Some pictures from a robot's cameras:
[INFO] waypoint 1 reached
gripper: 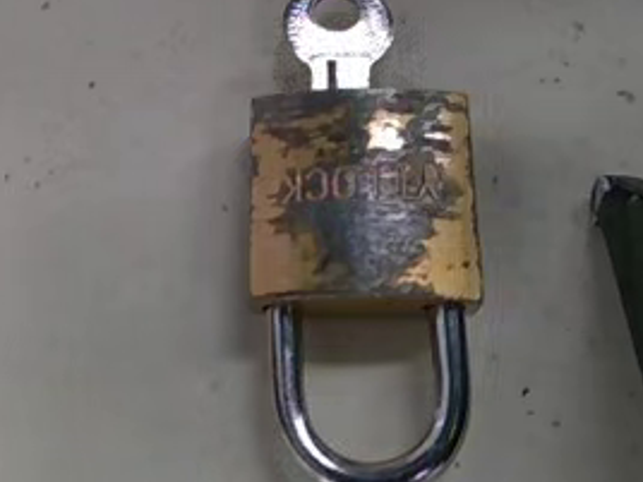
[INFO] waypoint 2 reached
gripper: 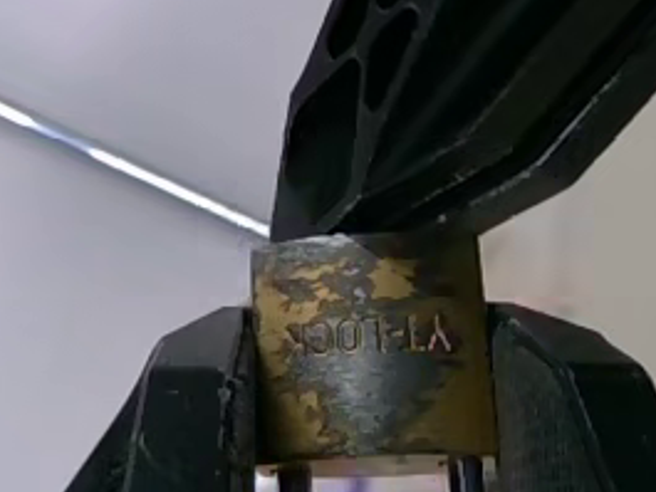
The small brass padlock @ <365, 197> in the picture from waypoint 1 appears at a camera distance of 3.8 in.
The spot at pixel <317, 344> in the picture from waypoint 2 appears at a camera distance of 3.8 in.
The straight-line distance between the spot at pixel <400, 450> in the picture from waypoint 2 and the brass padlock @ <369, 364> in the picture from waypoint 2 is 0.3 in.
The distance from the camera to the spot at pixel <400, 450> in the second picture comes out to 3.7 in.
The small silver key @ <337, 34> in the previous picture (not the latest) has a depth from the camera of 4.4 in.
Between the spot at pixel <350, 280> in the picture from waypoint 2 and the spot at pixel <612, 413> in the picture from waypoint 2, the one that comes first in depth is the spot at pixel <612, 413> in the picture from waypoint 2.
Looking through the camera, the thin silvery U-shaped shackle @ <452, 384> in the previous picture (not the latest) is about 3.8 in away.
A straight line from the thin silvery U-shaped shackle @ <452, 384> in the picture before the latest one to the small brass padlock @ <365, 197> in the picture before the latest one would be 0.8 in long.
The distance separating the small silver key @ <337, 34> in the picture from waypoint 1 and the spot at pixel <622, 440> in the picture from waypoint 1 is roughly 2.1 in.
